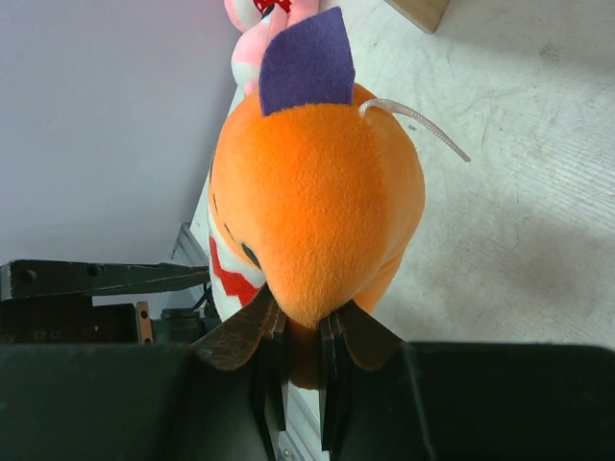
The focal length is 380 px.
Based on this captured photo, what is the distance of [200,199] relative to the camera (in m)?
0.741

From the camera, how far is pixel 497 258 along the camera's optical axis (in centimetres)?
31.7

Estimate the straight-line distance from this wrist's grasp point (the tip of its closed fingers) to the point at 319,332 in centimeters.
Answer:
5.0

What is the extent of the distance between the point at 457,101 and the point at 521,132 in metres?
0.070

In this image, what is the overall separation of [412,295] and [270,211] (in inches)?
11.84

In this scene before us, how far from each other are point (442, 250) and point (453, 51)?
193 millimetres

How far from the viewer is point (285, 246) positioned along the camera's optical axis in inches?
4.01

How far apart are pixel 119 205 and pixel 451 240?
22.94 inches

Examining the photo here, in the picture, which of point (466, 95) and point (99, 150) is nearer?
point (466, 95)

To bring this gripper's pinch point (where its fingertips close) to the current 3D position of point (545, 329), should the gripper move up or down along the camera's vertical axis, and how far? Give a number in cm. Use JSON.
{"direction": "down", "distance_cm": 5.8}

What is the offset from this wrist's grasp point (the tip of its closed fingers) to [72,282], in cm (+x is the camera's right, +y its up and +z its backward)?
(-13.0, -1.2, -6.5)

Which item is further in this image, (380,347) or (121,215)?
(121,215)

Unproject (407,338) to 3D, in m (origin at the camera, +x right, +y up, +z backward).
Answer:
(0.101, -0.108, -0.373)

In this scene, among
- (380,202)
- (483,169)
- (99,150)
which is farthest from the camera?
(99,150)

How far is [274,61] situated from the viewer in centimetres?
11.2

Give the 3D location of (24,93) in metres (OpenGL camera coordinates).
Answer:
(-0.397, 0.192, -0.528)

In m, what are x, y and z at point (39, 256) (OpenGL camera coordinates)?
(-0.461, -0.048, -0.650)

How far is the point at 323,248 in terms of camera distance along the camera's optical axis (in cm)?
9.9

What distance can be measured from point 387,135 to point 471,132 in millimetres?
268

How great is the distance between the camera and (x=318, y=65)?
0.365 feet

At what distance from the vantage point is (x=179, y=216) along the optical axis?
766 millimetres

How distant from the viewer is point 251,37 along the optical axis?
475 mm

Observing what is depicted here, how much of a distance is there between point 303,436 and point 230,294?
38.5cm

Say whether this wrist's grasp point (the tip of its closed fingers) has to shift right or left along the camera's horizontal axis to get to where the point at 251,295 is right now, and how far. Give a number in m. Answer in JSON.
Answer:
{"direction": "left", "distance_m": 0.019}

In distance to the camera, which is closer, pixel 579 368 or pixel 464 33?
pixel 579 368

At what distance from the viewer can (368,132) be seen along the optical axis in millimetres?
109

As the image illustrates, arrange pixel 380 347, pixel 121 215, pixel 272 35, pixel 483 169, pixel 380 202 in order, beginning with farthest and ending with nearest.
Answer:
pixel 121 215 > pixel 272 35 > pixel 483 169 > pixel 380 202 > pixel 380 347
